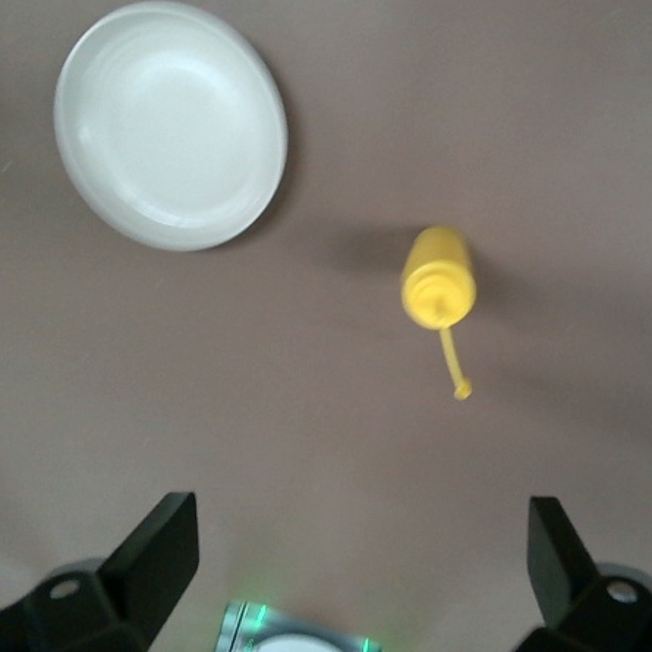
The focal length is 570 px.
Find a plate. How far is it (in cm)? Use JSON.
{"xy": [172, 125], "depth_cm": 50.3}
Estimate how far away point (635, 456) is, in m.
0.577
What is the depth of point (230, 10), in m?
0.470
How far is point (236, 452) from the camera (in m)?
0.621
